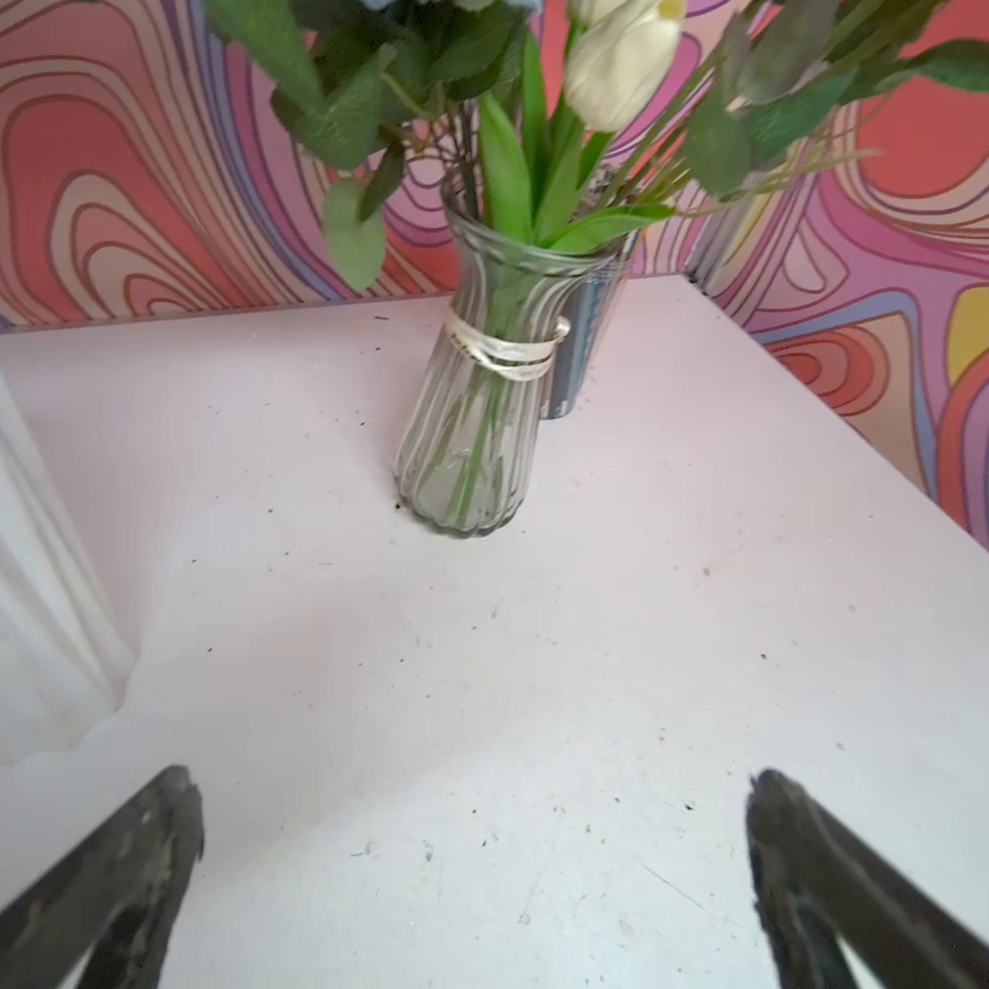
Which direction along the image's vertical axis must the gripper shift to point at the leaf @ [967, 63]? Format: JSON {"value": "up"}
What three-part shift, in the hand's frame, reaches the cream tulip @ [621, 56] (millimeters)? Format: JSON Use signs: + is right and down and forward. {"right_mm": 53, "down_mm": -125, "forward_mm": 164}
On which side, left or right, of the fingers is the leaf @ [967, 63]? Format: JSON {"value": "right"}
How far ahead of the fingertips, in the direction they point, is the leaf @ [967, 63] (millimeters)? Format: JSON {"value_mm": 127}
